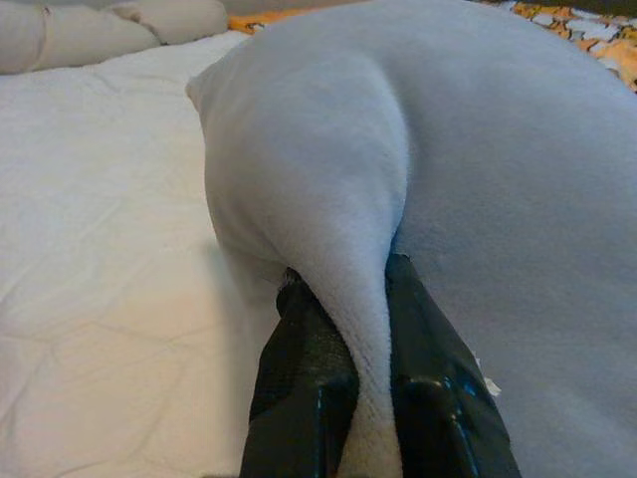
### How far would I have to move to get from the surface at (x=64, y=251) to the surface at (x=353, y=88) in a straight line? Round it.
That's roughly 42 cm.

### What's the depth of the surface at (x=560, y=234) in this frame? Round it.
Approximately 10 cm.

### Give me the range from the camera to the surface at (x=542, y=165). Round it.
Close to 10 cm.

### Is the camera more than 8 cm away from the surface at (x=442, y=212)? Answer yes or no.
yes

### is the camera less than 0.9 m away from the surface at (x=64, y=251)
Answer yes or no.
yes

